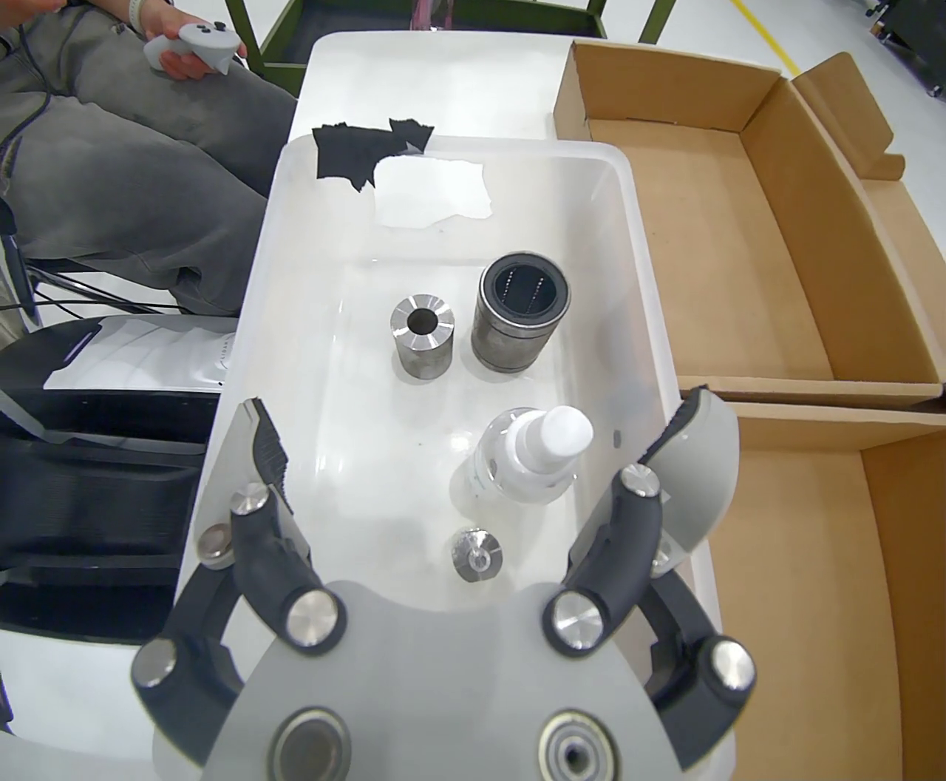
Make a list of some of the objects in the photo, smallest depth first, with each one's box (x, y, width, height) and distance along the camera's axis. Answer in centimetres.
- metal hollow cylinder: [452, 529, 51, 53], 16.8 cm
- black tape piece: [313, 119, 121, 73], 20.1 cm
- metal hollow cylinder: [472, 252, 99, 121], 21.9 cm
- metal hollow cylinder: [390, 294, 65, 86], 21.9 cm
- translucent plastic bin: [208, 137, 472, 473], 23.4 cm
- brown cardboard box: [554, 41, 392, 366], 29.4 cm
- green metal cart: [226, 0, 450, 95], 64.1 cm

